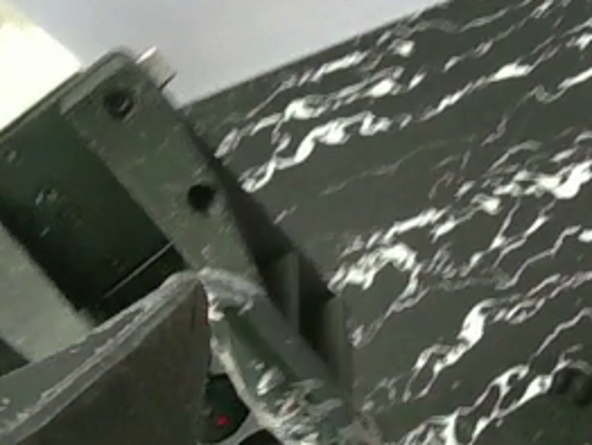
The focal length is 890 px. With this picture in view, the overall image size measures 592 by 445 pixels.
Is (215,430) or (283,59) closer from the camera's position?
(215,430)

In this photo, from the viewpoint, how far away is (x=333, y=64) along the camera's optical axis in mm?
792

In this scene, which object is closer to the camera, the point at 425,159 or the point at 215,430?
the point at 215,430

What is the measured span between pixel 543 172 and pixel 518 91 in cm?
8.8

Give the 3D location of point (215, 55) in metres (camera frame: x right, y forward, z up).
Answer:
(-0.072, 0.836, 0.156)

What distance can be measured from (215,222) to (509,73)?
54.9 centimetres

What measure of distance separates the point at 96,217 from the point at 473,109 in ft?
1.690

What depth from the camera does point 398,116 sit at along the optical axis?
0.736 meters

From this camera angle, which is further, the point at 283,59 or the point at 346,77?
the point at 283,59

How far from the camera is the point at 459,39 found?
767 mm

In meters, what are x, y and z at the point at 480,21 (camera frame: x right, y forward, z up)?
(0.165, 0.773, 0.181)

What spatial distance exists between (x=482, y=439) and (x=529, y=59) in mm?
335

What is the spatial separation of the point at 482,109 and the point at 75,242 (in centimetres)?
51.8

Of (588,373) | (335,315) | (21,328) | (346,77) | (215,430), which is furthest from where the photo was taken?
(346,77)

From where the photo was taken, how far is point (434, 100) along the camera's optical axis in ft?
2.411

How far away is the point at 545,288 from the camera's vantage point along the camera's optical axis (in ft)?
1.993

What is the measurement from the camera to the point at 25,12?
0.760 m

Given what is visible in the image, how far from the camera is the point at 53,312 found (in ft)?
0.769

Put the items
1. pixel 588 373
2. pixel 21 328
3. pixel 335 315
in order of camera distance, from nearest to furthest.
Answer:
pixel 21 328
pixel 335 315
pixel 588 373

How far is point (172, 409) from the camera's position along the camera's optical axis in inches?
5.27

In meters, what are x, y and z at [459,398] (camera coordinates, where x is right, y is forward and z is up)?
(0.109, 0.581, -0.116)

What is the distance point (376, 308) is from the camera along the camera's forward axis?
63.9 cm

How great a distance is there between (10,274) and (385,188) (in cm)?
48.6
